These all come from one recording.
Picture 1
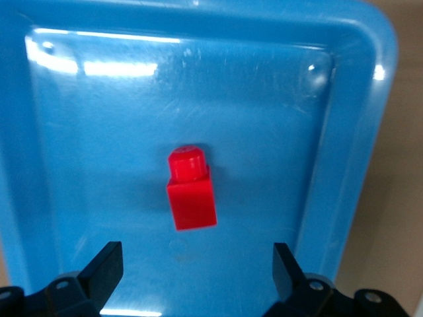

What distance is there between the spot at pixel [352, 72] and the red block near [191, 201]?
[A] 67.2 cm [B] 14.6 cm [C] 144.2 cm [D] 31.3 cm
[B] 14.6 cm
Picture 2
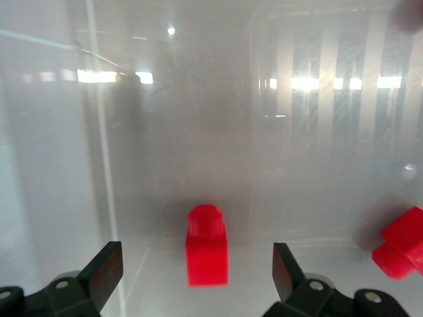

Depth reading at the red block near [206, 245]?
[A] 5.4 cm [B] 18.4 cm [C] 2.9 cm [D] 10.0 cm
[B] 18.4 cm
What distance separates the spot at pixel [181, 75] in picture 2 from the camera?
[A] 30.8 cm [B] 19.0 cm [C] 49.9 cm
[B] 19.0 cm
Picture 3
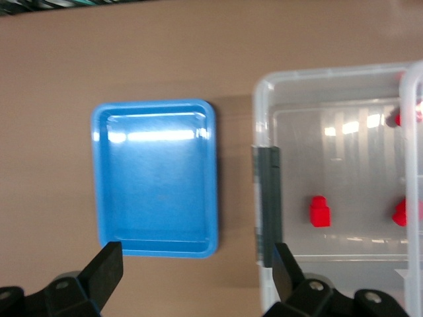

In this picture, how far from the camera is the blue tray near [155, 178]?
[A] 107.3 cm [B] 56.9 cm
[B] 56.9 cm
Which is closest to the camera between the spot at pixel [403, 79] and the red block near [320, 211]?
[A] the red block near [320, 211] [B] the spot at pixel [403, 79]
[B] the spot at pixel [403, 79]
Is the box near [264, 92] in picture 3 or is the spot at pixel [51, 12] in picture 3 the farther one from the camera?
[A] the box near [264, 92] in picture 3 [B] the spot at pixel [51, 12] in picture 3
[B] the spot at pixel [51, 12] in picture 3
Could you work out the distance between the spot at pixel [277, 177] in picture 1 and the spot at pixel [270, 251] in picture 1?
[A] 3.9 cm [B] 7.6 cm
[B] 7.6 cm
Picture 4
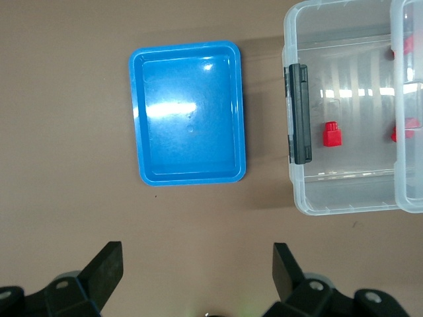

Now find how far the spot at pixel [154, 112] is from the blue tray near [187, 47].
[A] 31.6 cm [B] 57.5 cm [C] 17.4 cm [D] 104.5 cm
[C] 17.4 cm
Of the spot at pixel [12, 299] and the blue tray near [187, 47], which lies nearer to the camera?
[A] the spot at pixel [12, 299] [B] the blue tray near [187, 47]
[A] the spot at pixel [12, 299]
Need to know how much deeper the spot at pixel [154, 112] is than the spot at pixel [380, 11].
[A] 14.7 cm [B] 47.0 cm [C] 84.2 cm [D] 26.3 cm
[A] 14.7 cm
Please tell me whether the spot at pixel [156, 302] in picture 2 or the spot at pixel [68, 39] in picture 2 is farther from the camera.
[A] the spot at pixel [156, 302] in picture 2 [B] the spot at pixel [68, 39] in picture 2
[A] the spot at pixel [156, 302] in picture 2
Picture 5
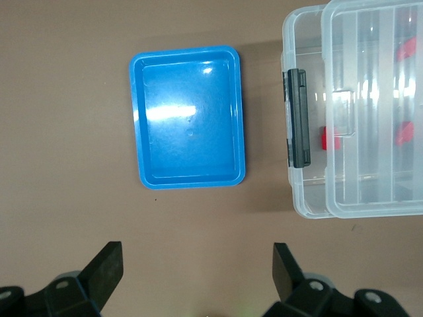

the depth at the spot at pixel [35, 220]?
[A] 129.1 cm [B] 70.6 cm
[B] 70.6 cm
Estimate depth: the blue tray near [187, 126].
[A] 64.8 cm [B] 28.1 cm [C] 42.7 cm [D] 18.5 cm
[A] 64.8 cm
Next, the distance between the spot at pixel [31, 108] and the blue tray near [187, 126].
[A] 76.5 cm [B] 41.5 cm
[B] 41.5 cm
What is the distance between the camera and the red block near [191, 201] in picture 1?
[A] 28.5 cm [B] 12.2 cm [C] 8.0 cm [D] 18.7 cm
[D] 18.7 cm
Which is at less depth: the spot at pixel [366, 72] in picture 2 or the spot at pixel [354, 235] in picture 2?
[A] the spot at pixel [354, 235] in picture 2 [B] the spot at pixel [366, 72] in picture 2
[B] the spot at pixel [366, 72] in picture 2
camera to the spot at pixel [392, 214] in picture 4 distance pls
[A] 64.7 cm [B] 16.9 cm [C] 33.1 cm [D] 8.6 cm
[A] 64.7 cm
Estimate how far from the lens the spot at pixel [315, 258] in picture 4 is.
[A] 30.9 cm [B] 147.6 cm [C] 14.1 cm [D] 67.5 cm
[D] 67.5 cm
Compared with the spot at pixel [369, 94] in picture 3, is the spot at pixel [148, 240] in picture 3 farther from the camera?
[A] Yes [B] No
[A] Yes
